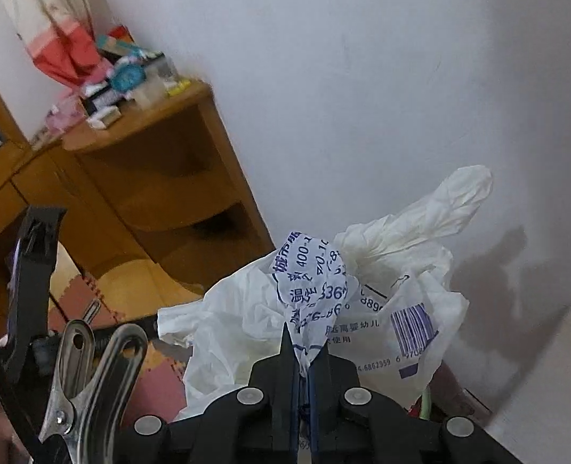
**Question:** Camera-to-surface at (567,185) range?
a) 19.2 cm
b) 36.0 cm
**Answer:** a) 19.2 cm

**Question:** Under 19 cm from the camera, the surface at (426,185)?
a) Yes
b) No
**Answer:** b) No

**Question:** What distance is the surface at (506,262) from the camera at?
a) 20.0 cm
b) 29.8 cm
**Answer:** b) 29.8 cm

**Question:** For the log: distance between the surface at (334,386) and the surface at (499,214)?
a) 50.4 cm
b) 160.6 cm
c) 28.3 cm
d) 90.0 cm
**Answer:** c) 28.3 cm

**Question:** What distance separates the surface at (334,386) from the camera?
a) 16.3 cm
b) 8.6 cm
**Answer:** b) 8.6 cm

